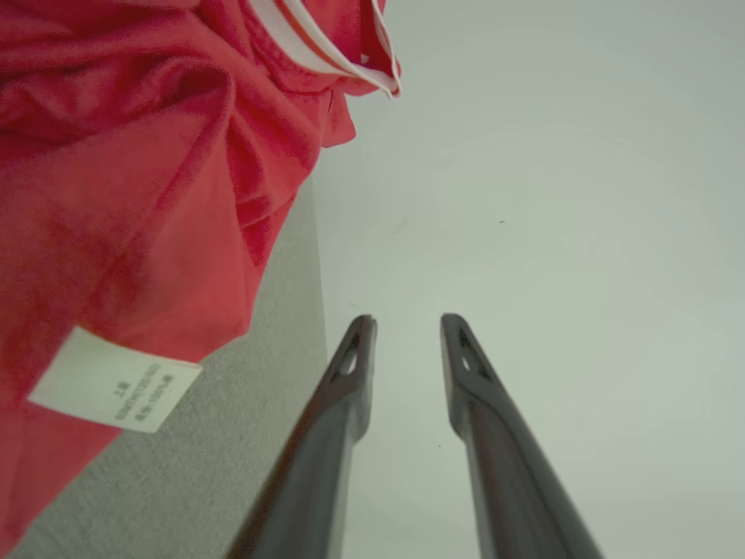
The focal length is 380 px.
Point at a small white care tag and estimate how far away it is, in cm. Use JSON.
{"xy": [113, 385], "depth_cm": 9.5}
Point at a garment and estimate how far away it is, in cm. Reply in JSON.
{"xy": [120, 125], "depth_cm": 8.4}
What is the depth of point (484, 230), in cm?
58.4
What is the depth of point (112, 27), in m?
0.081
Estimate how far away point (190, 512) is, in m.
0.177
